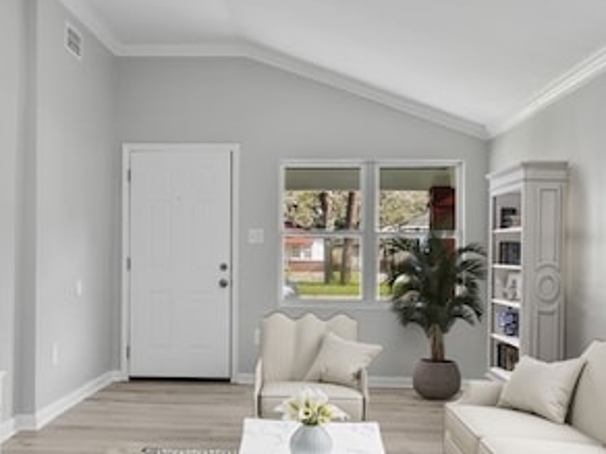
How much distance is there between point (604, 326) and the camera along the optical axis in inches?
166

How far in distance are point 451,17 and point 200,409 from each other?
331 centimetres

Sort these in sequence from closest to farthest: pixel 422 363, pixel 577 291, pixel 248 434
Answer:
pixel 248 434 → pixel 577 291 → pixel 422 363

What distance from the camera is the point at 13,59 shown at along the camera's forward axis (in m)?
4.57

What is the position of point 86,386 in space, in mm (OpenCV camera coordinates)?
(-1752, 1285, 5838)

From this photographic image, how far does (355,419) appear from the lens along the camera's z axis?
4.32 m

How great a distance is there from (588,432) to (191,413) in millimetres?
2865

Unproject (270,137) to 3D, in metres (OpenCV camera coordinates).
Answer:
(-0.30, -0.81, 6.64)

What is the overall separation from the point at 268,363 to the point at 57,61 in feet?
8.53

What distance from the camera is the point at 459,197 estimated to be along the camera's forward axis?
21.9 feet

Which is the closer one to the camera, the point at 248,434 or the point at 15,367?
the point at 248,434

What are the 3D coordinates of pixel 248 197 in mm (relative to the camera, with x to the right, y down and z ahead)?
(-506, -265, 6620)

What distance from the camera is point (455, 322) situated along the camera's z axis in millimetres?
6561

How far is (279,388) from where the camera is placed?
14.7ft

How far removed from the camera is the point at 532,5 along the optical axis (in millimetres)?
3713

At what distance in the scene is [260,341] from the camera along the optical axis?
4858mm

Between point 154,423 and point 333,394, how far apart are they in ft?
4.68

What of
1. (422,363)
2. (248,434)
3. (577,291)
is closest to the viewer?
(248,434)

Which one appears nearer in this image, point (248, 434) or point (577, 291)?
point (248, 434)

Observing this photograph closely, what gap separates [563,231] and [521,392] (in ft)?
4.43

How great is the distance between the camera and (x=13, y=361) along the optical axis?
4.63 m

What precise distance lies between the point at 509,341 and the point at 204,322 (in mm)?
2692

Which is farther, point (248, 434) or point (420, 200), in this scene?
point (420, 200)
